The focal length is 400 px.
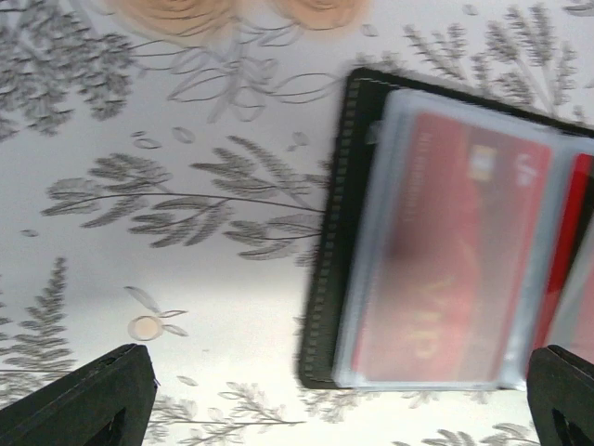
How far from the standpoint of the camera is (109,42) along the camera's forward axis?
113 millimetres

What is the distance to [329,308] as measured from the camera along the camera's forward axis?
131 millimetres

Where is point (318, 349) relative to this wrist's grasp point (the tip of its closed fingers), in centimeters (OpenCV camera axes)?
(-0.3, 0.8, 3.8)

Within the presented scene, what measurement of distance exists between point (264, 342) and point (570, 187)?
0.388 ft

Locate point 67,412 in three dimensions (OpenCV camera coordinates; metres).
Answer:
(-0.039, 0.032, 0.071)

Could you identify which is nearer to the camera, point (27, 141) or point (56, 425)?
point (56, 425)

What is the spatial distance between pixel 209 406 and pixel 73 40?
11.4 centimetres

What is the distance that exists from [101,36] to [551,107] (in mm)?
150

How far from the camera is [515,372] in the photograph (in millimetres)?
140

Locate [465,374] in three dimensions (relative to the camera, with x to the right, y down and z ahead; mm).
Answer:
(59, 53, 136)

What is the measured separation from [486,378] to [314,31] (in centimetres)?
13.2

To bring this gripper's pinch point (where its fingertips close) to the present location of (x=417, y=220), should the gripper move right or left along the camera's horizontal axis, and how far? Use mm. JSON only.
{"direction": "right", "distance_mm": 27}

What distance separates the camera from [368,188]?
0.408ft

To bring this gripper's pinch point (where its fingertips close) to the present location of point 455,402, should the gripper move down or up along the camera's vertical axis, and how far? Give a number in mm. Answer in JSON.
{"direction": "down", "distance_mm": 35}

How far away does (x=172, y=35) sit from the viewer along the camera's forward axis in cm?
11.5

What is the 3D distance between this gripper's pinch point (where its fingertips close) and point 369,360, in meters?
0.037

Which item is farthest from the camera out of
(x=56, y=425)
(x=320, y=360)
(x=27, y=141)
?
(x=320, y=360)

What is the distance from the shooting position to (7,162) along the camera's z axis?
0.113 m

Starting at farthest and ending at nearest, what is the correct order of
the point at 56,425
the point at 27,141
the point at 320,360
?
1. the point at 320,360
2. the point at 27,141
3. the point at 56,425

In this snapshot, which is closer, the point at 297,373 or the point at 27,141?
the point at 27,141

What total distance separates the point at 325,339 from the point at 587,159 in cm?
11.2

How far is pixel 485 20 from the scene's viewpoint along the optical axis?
131mm

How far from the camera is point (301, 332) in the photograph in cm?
13.4

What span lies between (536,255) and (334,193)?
0.075 metres

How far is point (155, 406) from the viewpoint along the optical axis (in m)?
0.129

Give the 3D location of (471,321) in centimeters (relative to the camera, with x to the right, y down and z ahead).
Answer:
(6.0, 3.4, 13.2)

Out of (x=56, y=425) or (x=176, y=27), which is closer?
(x=56, y=425)
